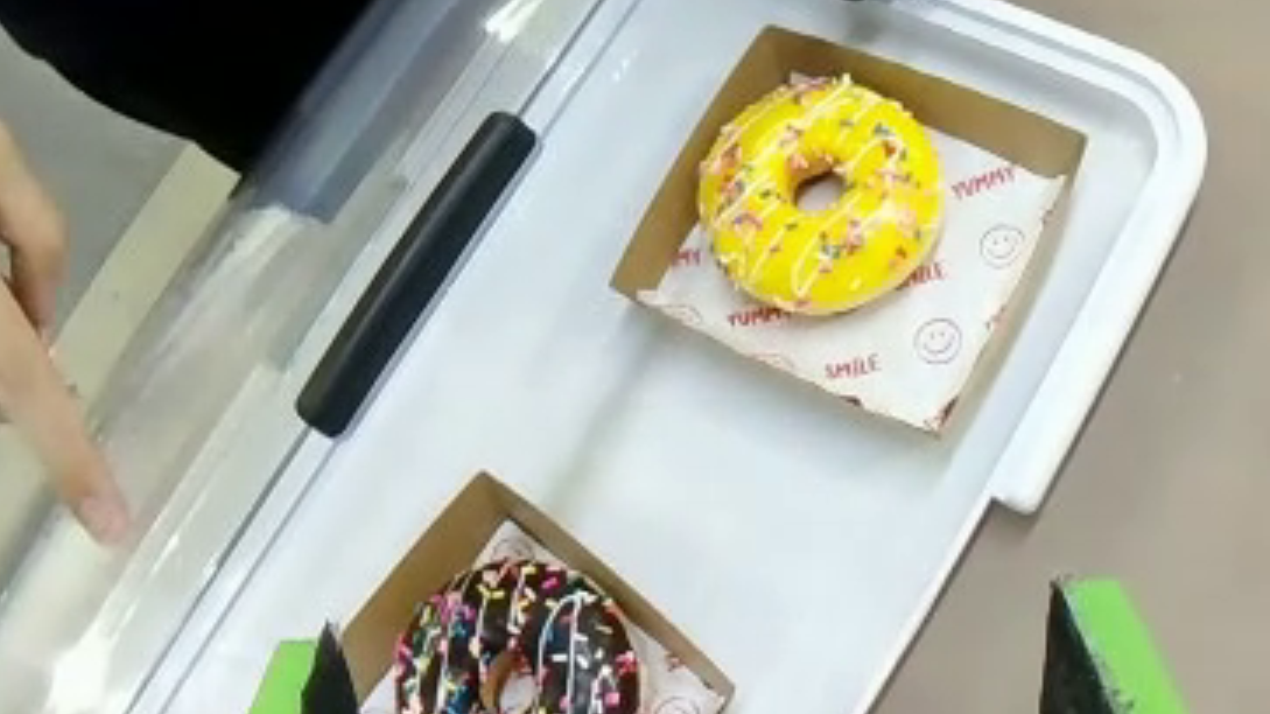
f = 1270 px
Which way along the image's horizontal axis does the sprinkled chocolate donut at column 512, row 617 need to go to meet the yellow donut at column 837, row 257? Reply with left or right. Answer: Right.
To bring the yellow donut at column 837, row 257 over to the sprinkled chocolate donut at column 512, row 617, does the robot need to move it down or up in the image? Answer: Down.
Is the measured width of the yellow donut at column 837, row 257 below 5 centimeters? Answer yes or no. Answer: No.
